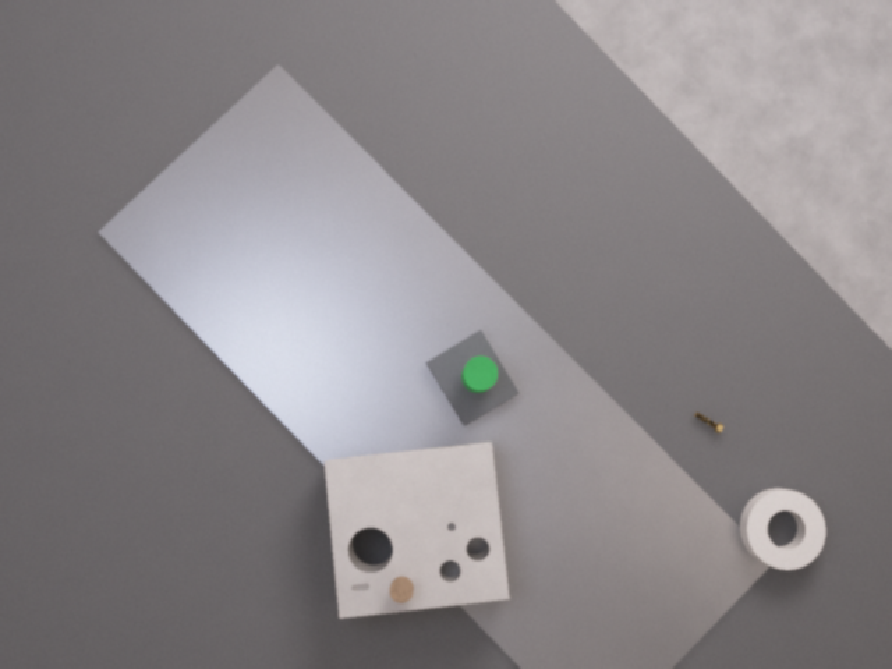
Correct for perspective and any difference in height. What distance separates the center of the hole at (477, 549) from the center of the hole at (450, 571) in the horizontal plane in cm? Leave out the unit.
2.8
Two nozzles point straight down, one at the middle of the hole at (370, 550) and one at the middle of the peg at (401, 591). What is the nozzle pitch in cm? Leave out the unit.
3.9
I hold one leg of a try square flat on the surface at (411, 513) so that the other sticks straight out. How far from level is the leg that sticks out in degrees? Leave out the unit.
90
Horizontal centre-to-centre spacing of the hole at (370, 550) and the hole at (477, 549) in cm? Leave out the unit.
8.5
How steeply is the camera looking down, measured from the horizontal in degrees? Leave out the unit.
84
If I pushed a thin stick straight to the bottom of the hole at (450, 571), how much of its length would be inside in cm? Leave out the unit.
2.6
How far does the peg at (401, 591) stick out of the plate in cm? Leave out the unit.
1.4
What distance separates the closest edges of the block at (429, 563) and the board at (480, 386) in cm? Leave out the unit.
1.5
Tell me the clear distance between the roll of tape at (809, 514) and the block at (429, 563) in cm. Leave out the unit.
20.2
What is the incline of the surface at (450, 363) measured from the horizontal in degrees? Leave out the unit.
0
